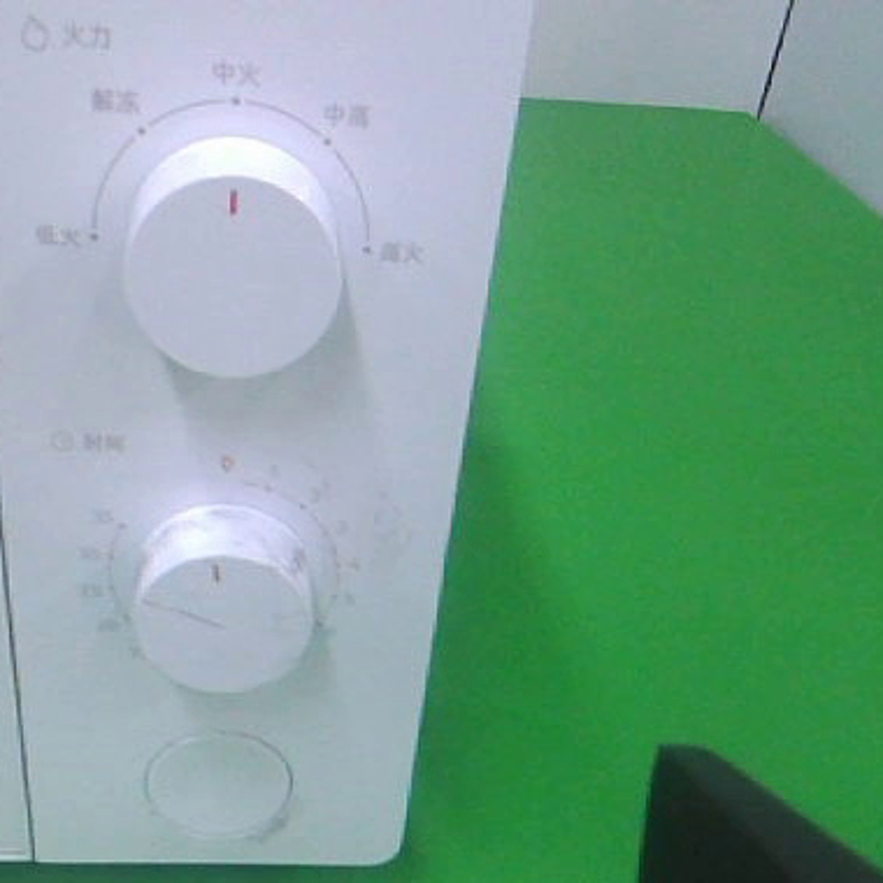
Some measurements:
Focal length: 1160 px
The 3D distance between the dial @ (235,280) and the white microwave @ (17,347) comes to 49 millimetres.
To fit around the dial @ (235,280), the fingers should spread 35 millimetres.
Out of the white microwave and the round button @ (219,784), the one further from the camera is the round button.
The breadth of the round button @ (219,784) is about 35 millimetres.
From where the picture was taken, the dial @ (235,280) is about 192 millimetres away.
